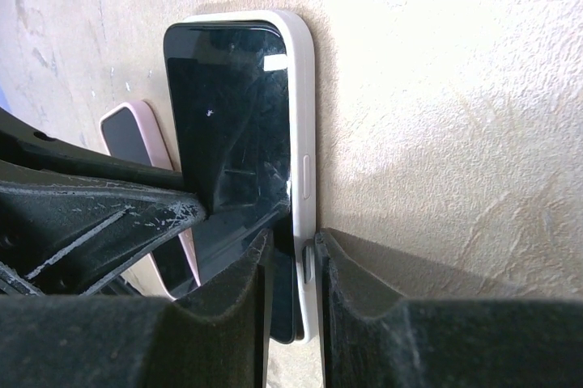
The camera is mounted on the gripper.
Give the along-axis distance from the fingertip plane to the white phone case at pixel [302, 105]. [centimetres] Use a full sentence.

In the gripper's forward direction, the gap from the tips to the white phone case at pixel [302, 105] measures 2.0 cm.

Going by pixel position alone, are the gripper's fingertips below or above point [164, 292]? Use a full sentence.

The gripper's fingertips appear above point [164, 292] in the frame.

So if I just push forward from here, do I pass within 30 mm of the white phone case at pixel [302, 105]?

No.

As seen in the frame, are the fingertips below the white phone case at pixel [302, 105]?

Yes.

